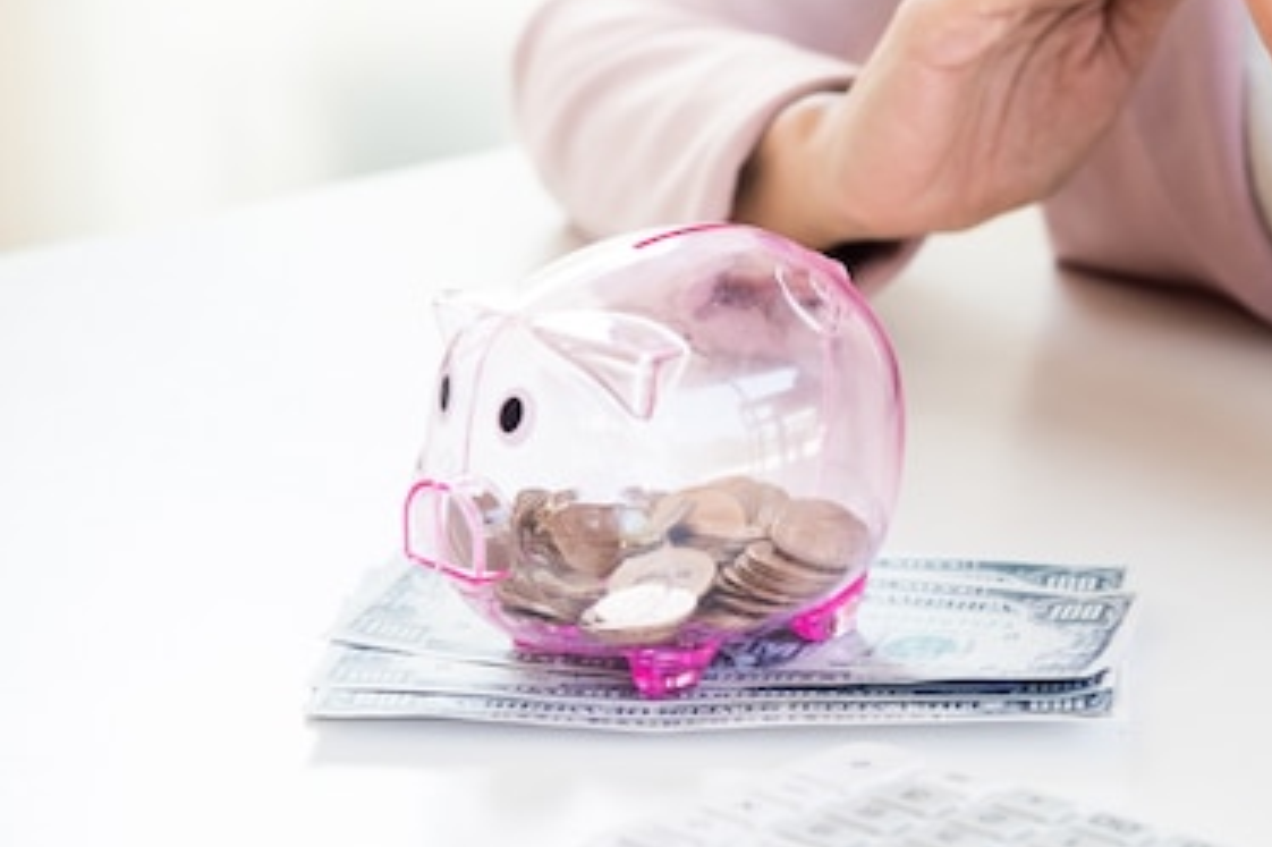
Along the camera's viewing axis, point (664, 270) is 89.1 cm out.
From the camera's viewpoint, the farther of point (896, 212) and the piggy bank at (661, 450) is point (896, 212).
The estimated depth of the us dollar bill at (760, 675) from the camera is 87.7 cm.
